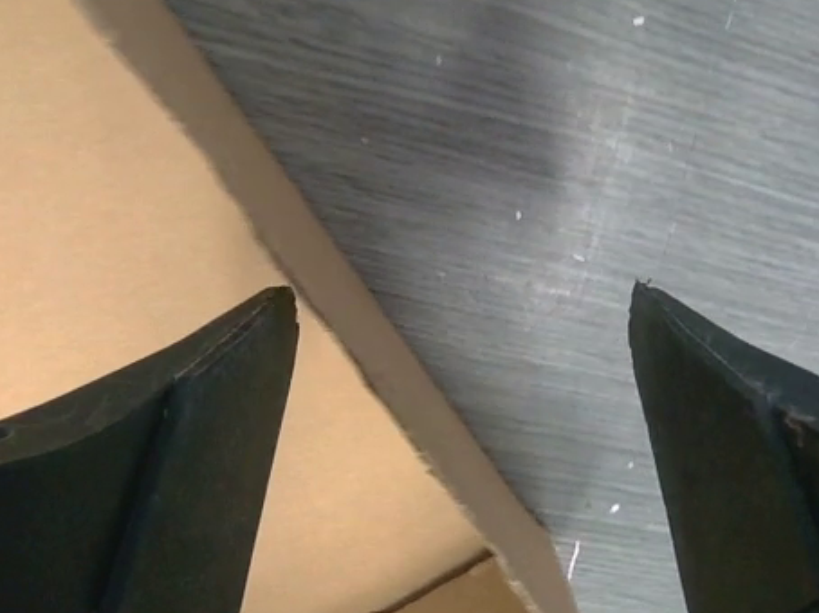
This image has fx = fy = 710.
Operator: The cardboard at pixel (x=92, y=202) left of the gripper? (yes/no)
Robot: Yes
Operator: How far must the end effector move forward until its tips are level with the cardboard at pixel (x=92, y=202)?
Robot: 3.6cm ahead.
